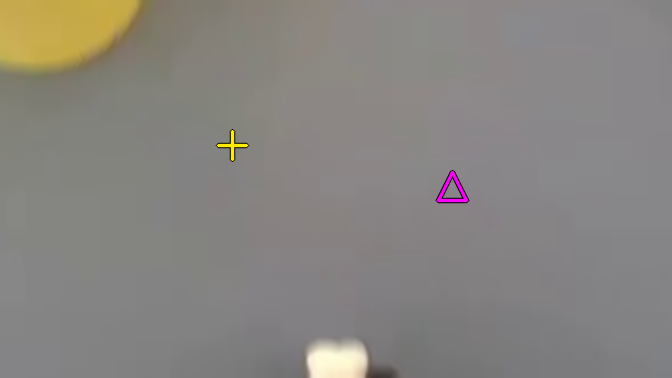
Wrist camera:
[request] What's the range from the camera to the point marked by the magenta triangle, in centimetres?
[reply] 12.4 cm.
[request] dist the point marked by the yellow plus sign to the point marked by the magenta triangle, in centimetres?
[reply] 3.7 cm.
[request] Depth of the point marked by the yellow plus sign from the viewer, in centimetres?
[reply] 12.5 cm.
